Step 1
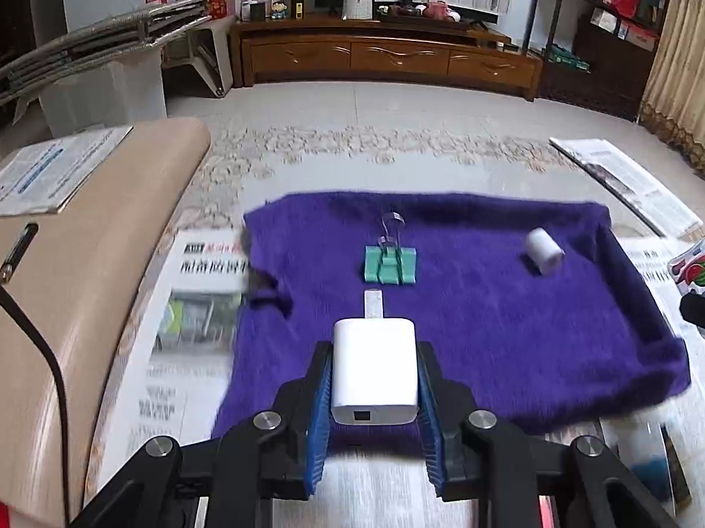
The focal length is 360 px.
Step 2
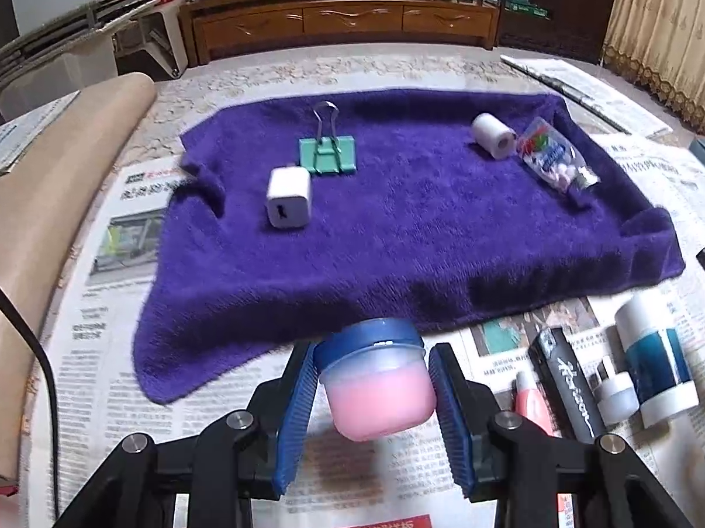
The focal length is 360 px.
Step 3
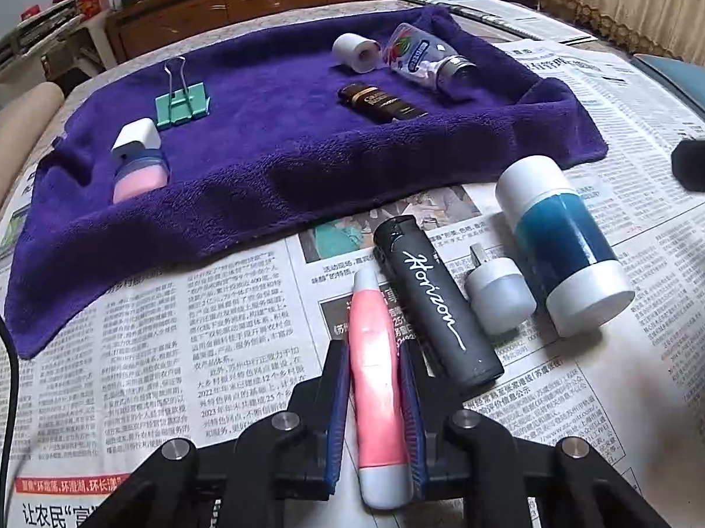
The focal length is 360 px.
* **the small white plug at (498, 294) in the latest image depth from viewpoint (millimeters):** 123
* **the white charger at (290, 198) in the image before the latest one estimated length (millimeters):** 41
